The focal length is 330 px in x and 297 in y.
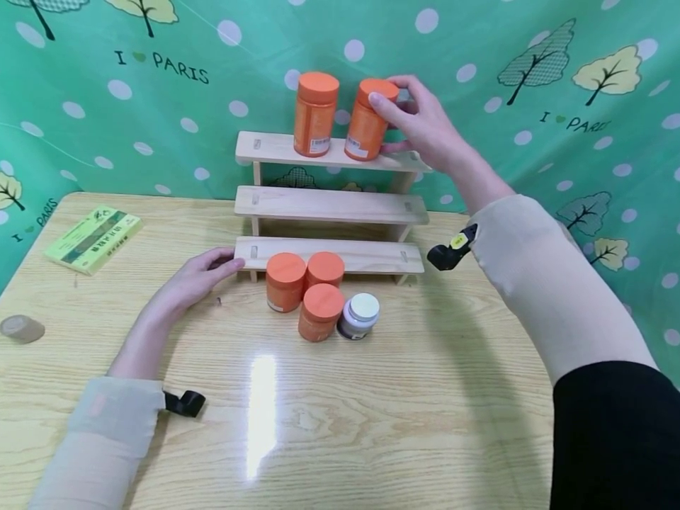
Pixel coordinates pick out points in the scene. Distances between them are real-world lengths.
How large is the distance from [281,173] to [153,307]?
32.5 centimetres

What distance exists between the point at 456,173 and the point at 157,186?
1.682 ft

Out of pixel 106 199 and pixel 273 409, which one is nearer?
pixel 273 409

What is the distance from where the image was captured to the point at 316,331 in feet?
1.45

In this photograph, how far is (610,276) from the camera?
649mm

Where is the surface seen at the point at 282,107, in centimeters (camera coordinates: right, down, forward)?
(-8.4, -23.6, 47.4)

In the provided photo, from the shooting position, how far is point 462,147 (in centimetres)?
37.2

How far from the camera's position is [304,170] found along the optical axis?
0.57 m

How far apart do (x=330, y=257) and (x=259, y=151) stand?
0.20 meters

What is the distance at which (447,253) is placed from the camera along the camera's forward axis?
14.41 inches

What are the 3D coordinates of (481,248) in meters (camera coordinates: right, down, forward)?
(0.141, -0.007, 0.337)

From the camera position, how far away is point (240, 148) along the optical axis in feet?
1.54

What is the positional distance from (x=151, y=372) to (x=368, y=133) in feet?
1.41

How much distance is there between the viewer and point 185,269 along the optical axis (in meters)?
0.44

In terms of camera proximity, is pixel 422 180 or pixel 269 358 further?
pixel 422 180

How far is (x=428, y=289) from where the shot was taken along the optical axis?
22.67 inches

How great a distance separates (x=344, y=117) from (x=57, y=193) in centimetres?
53.4

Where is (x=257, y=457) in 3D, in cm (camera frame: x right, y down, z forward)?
(-9.8, 26.5, 38.7)

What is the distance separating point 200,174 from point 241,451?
475mm

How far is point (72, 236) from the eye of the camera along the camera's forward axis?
49.5 centimetres

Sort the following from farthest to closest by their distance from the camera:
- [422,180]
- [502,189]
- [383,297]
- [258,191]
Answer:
[422,180]
[383,297]
[258,191]
[502,189]

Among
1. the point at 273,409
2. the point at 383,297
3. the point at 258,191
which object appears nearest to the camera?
the point at 273,409
